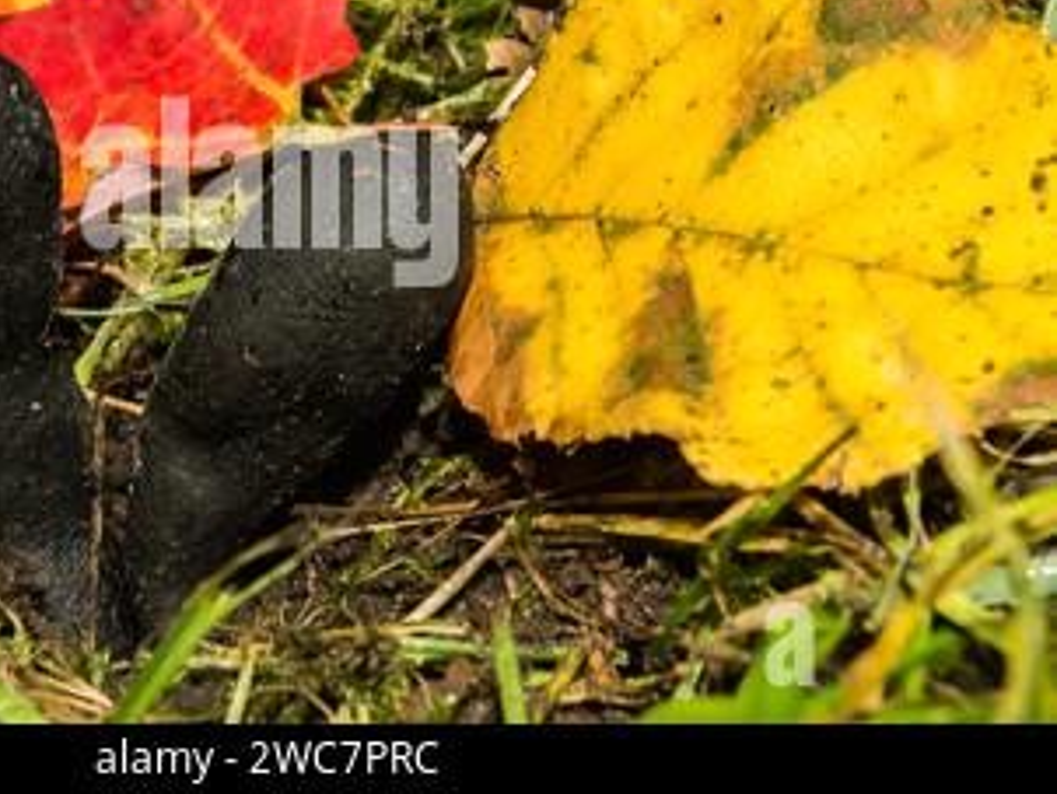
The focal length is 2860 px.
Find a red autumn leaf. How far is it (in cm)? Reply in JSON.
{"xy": [180, 19], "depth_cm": 30.1}
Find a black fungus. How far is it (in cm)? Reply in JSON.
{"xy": [215, 393], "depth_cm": 25.7}
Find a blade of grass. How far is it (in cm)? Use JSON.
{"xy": [201, 624], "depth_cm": 23.5}
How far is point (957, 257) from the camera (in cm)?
24.3
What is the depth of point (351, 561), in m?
0.268
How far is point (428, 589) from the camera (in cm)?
26.4
